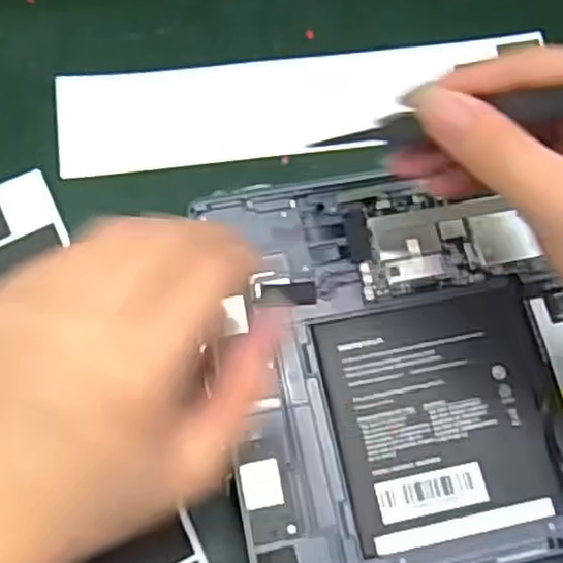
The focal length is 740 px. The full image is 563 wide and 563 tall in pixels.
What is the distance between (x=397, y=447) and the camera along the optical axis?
0.312 meters

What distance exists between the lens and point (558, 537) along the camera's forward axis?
31.1cm

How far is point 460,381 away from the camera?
0.323 metres

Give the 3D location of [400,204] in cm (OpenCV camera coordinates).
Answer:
(5.5, -3.7, 34.3)

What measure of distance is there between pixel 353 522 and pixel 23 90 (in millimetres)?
261

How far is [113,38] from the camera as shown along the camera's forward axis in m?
0.386

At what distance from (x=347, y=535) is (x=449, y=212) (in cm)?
14.5

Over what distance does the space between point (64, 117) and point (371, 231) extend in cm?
16.6

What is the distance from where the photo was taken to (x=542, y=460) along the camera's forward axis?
317mm

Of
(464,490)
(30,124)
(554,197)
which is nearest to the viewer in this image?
(554,197)

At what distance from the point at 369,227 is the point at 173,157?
0.108 metres

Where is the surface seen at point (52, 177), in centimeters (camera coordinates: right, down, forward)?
(-11.3, -5.1, 35.3)

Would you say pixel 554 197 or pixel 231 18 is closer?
pixel 554 197

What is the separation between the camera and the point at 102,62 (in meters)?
0.382

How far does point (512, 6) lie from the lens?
1.352 feet

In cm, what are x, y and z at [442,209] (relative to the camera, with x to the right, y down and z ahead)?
(7.4, -3.4, 34.4)

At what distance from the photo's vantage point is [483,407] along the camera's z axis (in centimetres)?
32.1

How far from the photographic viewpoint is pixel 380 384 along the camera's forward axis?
1.047ft

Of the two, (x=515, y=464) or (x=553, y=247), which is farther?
(x=515, y=464)

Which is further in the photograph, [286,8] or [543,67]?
[286,8]

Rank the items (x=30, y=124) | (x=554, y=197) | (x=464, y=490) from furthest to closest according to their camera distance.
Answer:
(x=30, y=124) > (x=464, y=490) > (x=554, y=197)

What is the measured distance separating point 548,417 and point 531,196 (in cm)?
12.0

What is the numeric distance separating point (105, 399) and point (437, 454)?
0.515 feet
